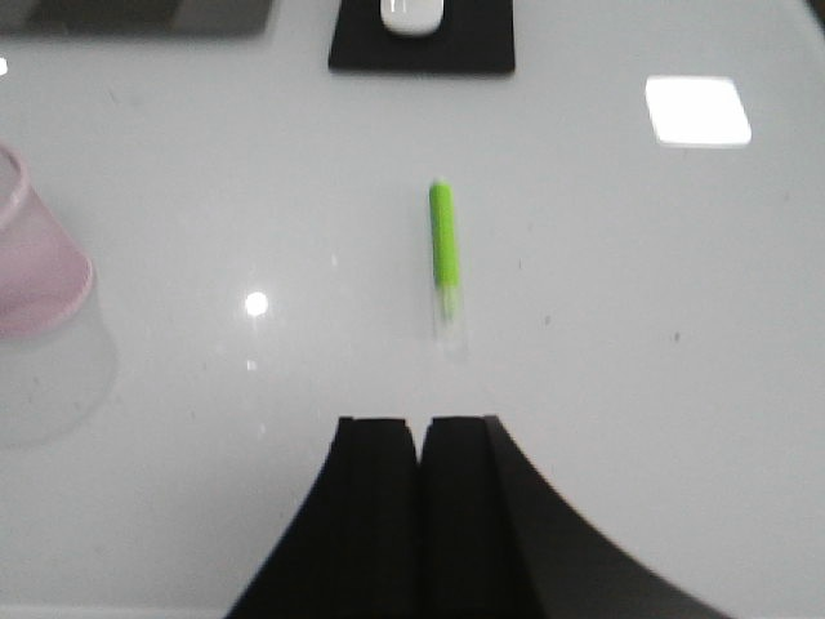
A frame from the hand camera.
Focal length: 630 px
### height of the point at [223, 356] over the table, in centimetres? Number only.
0.0

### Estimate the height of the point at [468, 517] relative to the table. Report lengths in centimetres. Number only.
26.0

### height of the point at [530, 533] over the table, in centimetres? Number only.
26.8

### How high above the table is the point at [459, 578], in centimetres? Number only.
26.6

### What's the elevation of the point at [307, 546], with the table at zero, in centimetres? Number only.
26.7

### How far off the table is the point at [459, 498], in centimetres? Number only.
25.8

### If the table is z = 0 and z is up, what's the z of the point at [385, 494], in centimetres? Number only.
25.9

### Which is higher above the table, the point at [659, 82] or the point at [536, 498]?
point at [536, 498]

